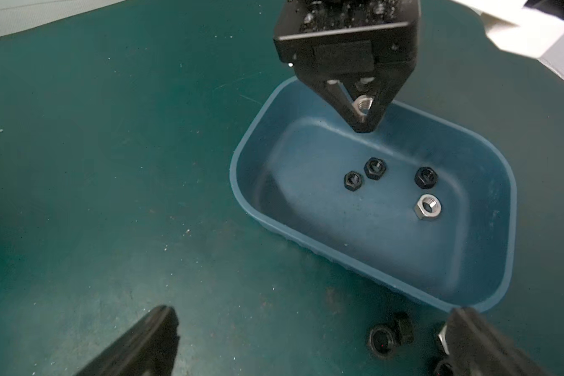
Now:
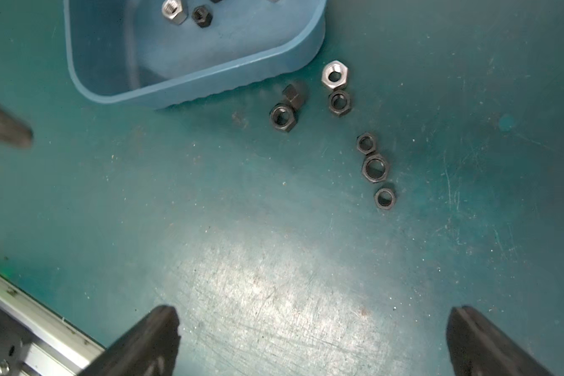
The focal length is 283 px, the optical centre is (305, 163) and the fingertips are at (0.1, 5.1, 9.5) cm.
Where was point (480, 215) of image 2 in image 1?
out of view
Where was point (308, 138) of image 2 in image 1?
out of view
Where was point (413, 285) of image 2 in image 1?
out of view
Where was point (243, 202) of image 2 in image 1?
out of view
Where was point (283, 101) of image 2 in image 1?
[391, 325]
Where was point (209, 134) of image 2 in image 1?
[295, 291]
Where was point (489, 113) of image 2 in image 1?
out of view
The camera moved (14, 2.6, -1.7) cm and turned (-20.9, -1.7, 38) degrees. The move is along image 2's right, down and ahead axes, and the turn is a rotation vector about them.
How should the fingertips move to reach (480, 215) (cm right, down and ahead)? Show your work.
In image 1: out of view, so can't triangulate
Depth ≈ 24.6 cm
Right of the camera ≈ 15.2 cm
Down from the camera ≈ 4.2 cm
Offset = (right, down, depth) − fingertips = (15.2, 4.2, 24.6) − (0.1, 5.1, 9.5) = (15.1, -0.9, 15.1) cm
Would the fingertips close on that exact spot? no
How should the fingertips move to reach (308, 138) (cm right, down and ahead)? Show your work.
In image 1: out of view, so can't triangulate
Depth ≈ 28.3 cm
Right of the camera = (x − centre x) × depth ÷ focal length = (308 − 305) × 28.3 ÷ 283 = 0.3 cm
Down from the camera = (y − centre y) × depth ÷ focal length = (138 − 163) × 28.3 ÷ 283 = -2.5 cm
Offset = (right, down, depth) − fingertips = (0.3, -2.5, 28.3) − (0.1, 5.1, 9.5) = (0.2, -7.6, 18.8) cm
Would the fingertips close on that exact spot? no
